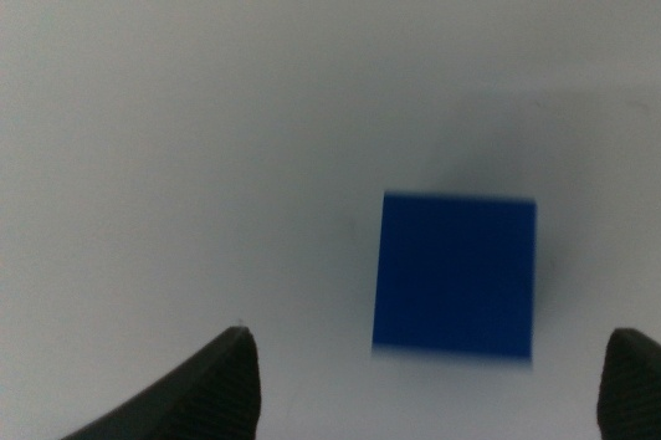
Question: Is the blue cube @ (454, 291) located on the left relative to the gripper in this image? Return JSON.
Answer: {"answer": false}

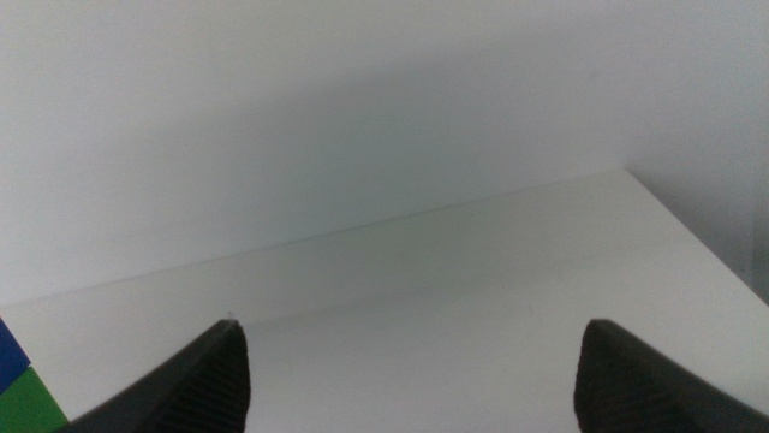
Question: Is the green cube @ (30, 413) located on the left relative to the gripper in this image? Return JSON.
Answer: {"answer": true}

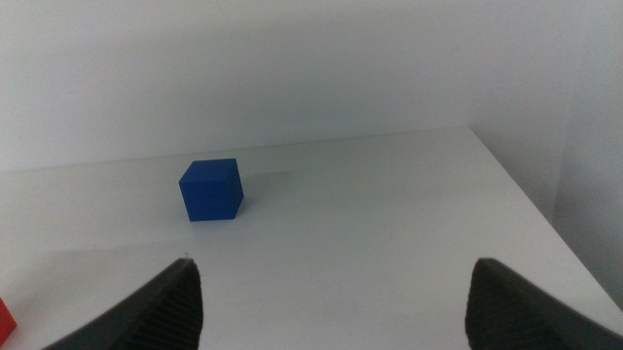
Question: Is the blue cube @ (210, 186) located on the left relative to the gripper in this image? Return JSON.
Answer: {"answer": true}

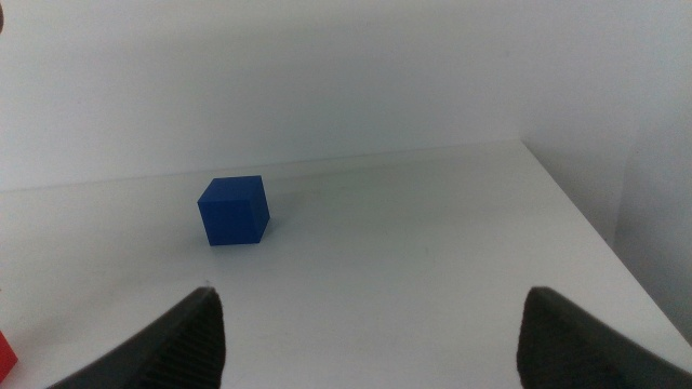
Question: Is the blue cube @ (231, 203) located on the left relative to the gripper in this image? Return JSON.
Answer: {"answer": true}

